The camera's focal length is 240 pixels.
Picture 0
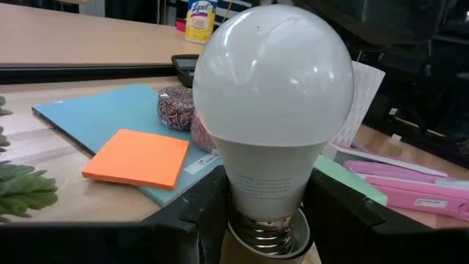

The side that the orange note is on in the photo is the left.
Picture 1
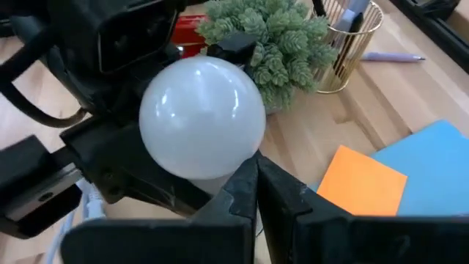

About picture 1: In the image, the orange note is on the right.
